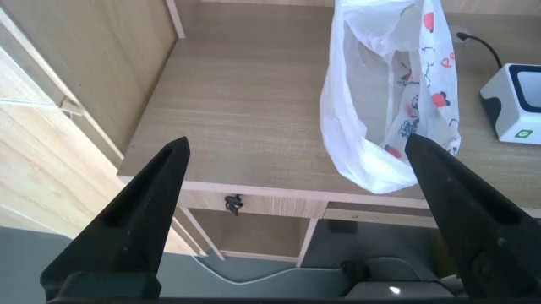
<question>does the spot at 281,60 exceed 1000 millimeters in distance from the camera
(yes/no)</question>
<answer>No</answer>
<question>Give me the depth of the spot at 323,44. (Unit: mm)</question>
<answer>554 millimeters</answer>
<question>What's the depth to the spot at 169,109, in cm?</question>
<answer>46.3 centimeters</answer>
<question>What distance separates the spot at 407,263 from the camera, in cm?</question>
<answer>99.1 centimeters</answer>
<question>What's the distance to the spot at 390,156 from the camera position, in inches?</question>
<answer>12.0 inches</answer>
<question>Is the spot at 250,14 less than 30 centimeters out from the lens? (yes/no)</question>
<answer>No</answer>
